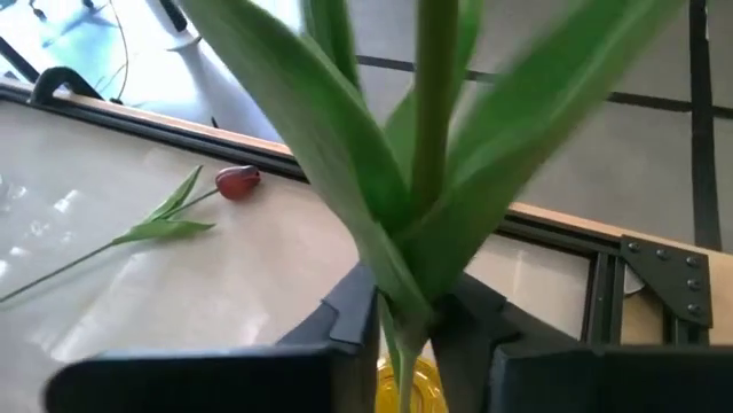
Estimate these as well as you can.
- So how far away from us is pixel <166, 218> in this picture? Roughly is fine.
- Roughly 0.4 m from the viewpoint.
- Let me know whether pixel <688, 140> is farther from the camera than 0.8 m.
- Yes.
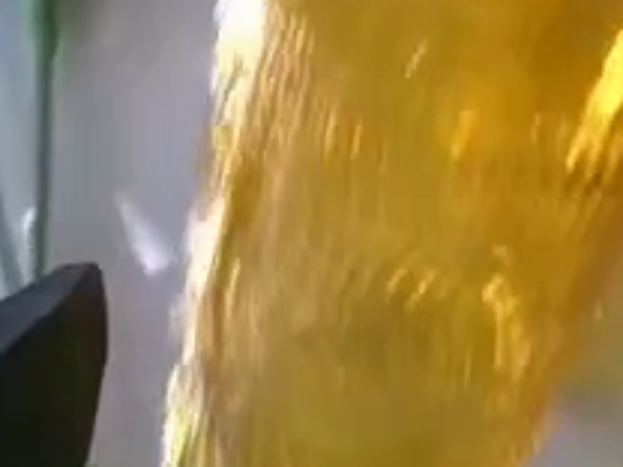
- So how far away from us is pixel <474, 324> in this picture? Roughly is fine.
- Roughly 0.1 m from the viewpoint.
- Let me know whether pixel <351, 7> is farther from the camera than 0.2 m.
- No.
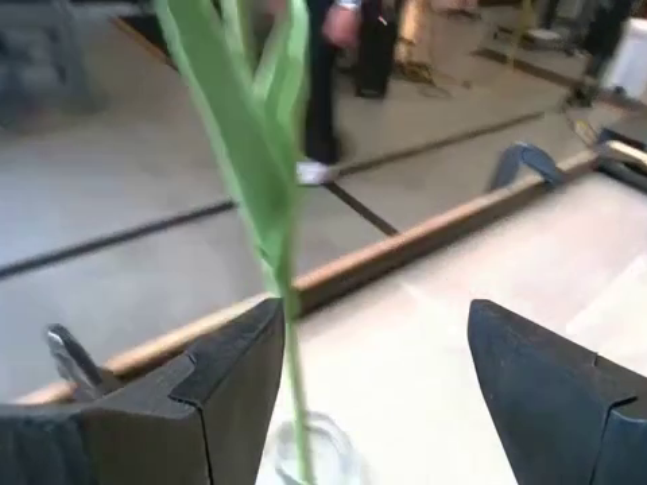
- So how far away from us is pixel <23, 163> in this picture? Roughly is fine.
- Roughly 2.2 m from the viewpoint.
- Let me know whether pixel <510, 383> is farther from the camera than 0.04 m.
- Yes.
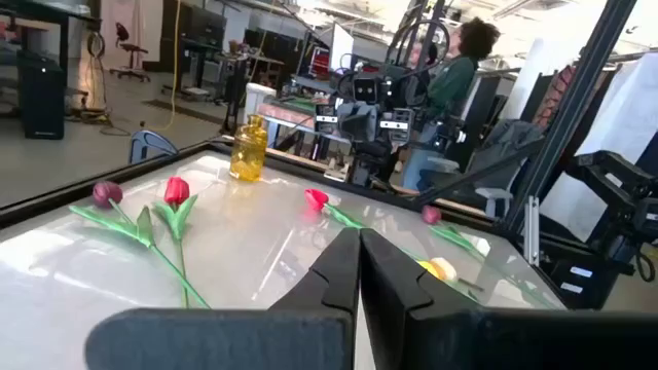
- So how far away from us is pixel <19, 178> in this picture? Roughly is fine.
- Roughly 2.1 m from the viewpoint.
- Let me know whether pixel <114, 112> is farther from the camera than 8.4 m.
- No.
